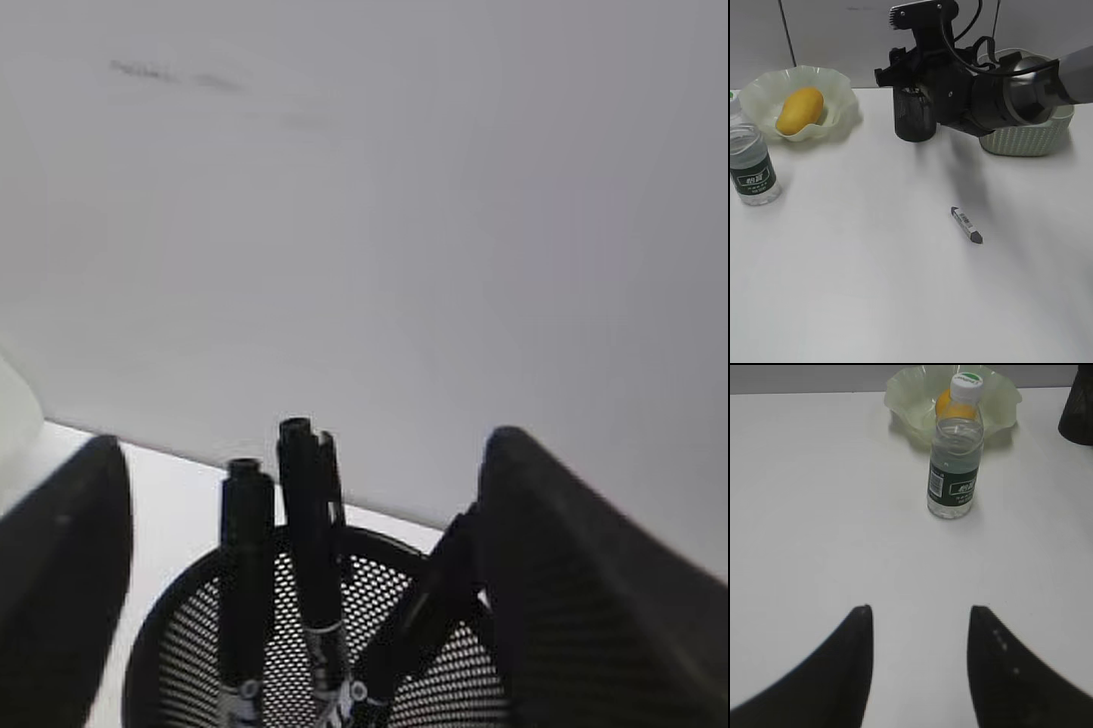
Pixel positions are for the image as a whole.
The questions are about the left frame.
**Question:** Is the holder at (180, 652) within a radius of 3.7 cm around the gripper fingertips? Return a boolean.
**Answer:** False

